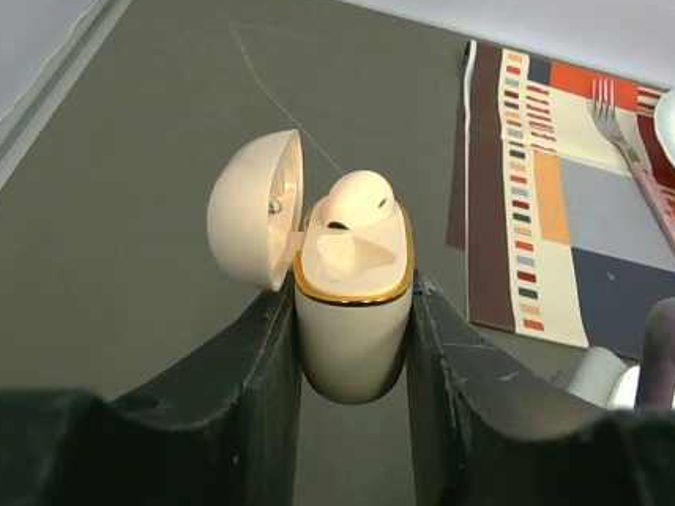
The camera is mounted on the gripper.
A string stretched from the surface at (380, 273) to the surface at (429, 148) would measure 39.9cm.
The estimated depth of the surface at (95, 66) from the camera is 47.9cm.
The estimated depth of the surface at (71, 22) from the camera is 54.9cm.
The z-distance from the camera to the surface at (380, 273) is 11.6cm.
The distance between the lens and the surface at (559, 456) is 4.3cm.
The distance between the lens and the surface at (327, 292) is 11.1cm.
